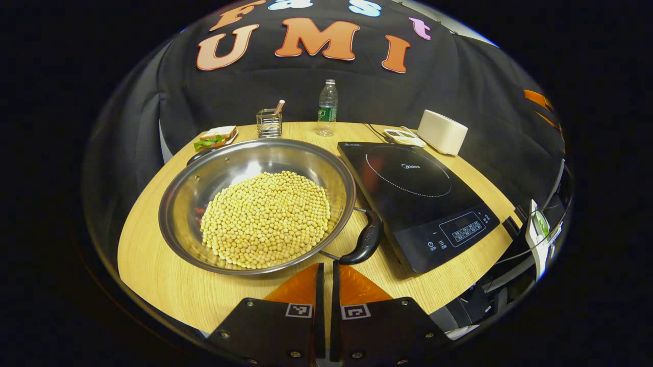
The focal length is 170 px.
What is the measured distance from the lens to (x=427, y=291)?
13.7cm

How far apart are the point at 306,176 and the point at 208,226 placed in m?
0.184

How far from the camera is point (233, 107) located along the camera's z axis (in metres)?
0.609

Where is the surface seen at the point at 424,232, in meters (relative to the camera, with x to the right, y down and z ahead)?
(0.124, 0.063, 0.173)

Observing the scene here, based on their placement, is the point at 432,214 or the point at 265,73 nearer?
the point at 432,214

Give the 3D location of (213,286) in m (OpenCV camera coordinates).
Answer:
(-0.138, 0.136, 0.126)

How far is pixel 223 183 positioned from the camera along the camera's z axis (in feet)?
0.806

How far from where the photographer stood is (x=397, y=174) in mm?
275

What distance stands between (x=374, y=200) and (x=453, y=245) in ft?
0.449

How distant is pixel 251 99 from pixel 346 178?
0.718 meters

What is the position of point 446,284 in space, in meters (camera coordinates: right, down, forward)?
(0.167, 0.152, 0.140)

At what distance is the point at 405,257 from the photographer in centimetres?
14.7

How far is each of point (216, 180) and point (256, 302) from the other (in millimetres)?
248

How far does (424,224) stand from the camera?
184 millimetres

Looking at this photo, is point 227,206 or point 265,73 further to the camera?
point 265,73

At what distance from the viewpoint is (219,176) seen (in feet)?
0.798

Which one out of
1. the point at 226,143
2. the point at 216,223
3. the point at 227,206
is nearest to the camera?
the point at 216,223

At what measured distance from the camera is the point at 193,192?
0.645 feet

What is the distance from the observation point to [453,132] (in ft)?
1.351

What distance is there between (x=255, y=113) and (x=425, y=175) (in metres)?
0.765

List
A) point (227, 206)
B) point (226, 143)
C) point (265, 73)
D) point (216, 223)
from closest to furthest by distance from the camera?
point (216, 223), point (227, 206), point (226, 143), point (265, 73)

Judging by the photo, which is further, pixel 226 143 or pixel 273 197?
pixel 226 143

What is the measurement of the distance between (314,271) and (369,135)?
1.907 feet
